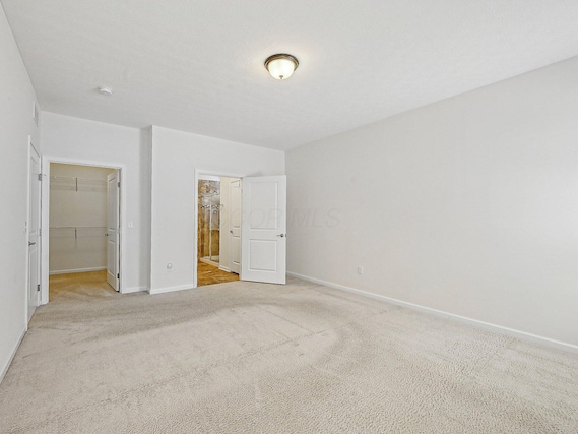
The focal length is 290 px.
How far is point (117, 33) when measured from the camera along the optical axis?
7.32 ft

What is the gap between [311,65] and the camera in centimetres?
278

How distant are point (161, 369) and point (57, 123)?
12.2ft

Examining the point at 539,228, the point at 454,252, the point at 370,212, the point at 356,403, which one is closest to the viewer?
the point at 356,403

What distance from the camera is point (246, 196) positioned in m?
5.54

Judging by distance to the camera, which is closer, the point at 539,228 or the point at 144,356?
the point at 144,356

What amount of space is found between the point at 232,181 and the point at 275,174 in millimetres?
1027

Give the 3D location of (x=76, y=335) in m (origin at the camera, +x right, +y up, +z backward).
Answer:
(-2.14, -1.20, -2.82)

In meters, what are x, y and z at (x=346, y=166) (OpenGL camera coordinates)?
(0.95, 0.84, -4.87)

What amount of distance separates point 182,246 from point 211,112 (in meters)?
2.22

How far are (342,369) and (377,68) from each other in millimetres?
2740

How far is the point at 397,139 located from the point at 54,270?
22.5 feet

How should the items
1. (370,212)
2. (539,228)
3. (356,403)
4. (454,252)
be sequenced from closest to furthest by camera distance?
(356,403) < (539,228) < (454,252) < (370,212)

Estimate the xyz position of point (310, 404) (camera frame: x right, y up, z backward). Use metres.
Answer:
(0.14, -1.22, -1.90)

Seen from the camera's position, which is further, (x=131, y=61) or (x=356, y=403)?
(x=131, y=61)

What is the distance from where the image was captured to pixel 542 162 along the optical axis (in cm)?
294

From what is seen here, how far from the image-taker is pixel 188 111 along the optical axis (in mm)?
3881

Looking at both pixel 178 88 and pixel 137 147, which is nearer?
pixel 178 88

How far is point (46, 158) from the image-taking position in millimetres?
3806

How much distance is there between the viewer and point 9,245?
2.24m

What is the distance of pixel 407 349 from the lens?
2.77m

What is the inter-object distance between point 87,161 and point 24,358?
9.15 feet

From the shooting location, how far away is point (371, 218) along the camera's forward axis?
4.49 m
